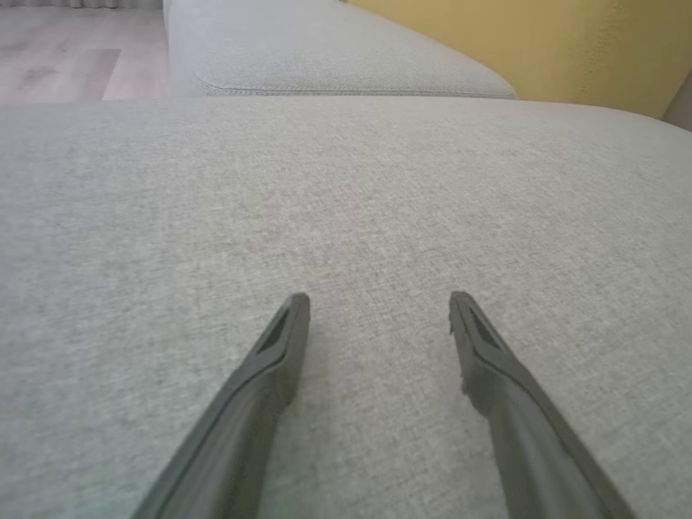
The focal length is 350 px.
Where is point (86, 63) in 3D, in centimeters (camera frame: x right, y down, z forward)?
(-112.1, -85.0, 160.8)

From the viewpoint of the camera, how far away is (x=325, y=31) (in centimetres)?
59.3

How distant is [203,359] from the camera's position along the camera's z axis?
9.8 centimetres

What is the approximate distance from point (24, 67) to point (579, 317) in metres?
2.125

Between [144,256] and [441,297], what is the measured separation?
10.3cm

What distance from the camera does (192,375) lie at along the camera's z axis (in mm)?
94

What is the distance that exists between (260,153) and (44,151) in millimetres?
102

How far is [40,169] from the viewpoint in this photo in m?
0.165

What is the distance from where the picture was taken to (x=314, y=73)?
48.6cm

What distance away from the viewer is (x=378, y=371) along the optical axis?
3.88 inches

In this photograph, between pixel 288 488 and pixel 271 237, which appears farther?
pixel 271 237

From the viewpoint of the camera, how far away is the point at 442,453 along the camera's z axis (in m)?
0.084

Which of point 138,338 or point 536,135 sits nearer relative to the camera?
point 138,338

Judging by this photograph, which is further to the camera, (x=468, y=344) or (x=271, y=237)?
(x=271, y=237)

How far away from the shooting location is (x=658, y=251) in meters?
0.156

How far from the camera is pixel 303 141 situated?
8.05 inches

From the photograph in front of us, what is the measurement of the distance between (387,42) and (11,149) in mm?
579

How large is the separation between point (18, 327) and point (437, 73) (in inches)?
23.30

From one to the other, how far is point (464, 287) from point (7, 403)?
0.132 meters

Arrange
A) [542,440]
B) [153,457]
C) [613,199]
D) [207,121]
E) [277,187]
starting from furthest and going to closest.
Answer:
[207,121]
[613,199]
[277,187]
[153,457]
[542,440]

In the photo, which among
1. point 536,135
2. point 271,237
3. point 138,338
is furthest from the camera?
point 536,135

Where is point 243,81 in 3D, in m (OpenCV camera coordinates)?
(-0.126, -0.222, 0.458)

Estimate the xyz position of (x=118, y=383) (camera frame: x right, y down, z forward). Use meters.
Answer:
(-0.057, 0.031, 0.091)
